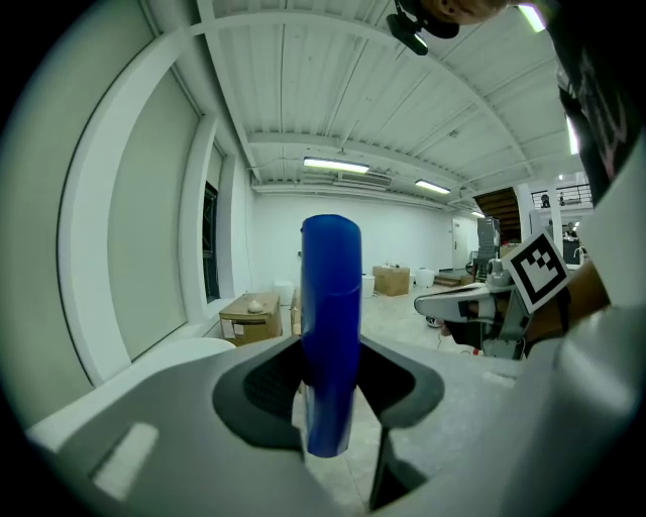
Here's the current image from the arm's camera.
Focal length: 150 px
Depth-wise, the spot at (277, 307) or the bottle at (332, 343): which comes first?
bottle at (332, 343)
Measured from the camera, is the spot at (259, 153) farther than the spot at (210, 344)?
yes
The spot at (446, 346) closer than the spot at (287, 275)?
yes
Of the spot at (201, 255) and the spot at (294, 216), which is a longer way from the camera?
spot at (294, 216)
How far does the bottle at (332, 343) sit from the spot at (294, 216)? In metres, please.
3.57
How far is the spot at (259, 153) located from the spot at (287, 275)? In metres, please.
2.44
